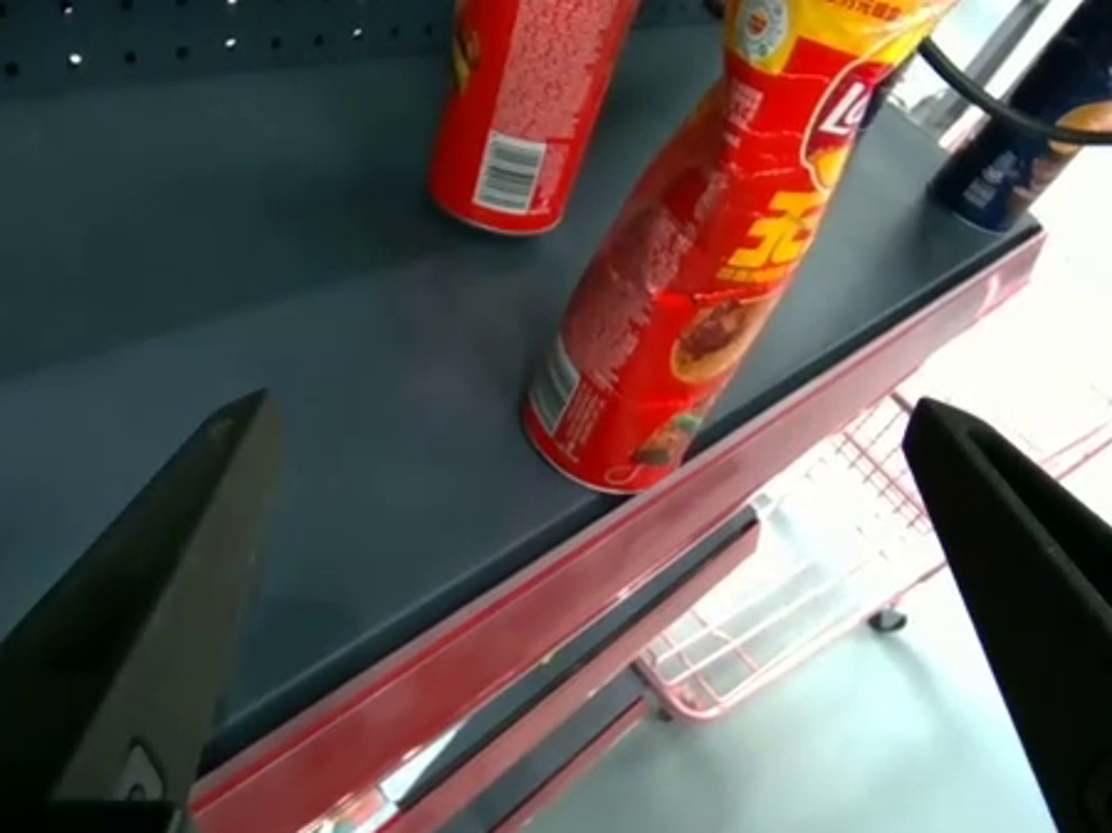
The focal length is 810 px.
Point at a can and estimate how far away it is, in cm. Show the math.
Location: (534, 48)
Edges: (451, 98), (595, 121)
Size in the image = sqrt((595 - 451)^2 + (121 - 98)^2) = 146 px
Real size ≈ 6.0 cm
Distance from the camera = focal length * real size / size in the image = 810 * 6.0 / 146 = 33.3 cm
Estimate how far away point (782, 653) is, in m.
1.379
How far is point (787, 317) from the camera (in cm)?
39.9
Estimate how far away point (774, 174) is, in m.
0.213
